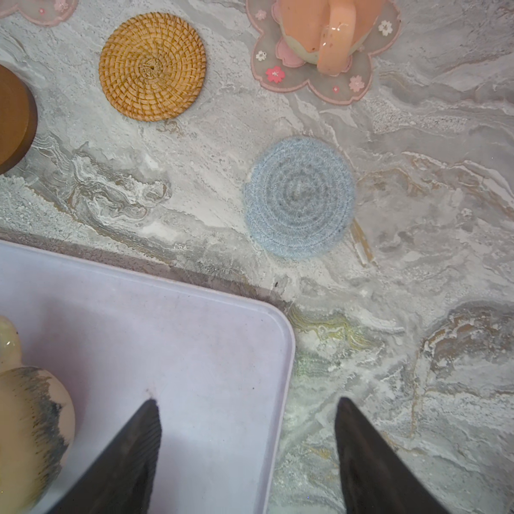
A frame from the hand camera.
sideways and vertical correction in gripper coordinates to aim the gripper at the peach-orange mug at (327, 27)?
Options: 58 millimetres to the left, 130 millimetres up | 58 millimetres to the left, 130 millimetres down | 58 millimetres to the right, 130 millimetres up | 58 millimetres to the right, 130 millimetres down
58 millimetres to the right, 130 millimetres up
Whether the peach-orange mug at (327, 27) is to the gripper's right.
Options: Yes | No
Yes
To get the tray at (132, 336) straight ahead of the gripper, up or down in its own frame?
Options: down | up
down
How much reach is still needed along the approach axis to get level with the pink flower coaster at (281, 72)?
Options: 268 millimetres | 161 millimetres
268 millimetres
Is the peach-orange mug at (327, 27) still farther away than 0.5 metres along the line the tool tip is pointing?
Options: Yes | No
No
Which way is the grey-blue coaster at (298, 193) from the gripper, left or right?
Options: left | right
right
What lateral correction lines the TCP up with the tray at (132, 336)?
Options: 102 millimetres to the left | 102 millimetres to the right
102 millimetres to the left
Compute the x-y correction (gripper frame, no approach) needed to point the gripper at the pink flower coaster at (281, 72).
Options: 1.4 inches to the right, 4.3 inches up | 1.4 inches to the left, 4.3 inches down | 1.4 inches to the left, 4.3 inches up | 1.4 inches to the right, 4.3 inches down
1.4 inches to the right, 4.3 inches up
